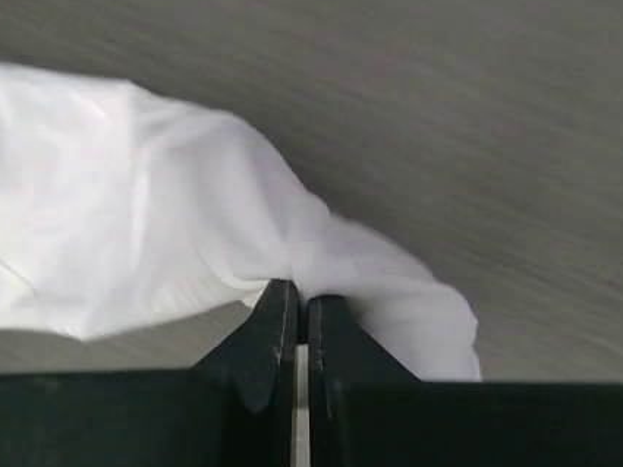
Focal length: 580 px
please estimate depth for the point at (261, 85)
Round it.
43 cm
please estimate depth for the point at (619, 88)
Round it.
39 cm
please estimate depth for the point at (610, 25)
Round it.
40 cm
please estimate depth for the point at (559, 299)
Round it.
38 cm
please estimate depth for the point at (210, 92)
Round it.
43 cm
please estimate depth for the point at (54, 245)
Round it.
31 cm
